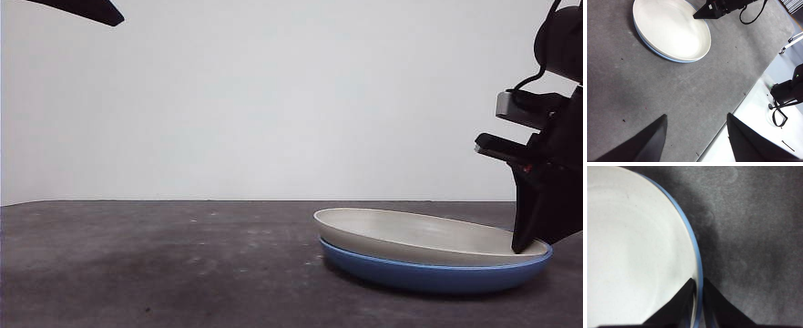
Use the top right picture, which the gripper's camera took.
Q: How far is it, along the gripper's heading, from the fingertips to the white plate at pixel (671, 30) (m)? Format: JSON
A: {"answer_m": 0.309}
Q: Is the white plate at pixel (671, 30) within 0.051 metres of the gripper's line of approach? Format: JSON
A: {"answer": false}
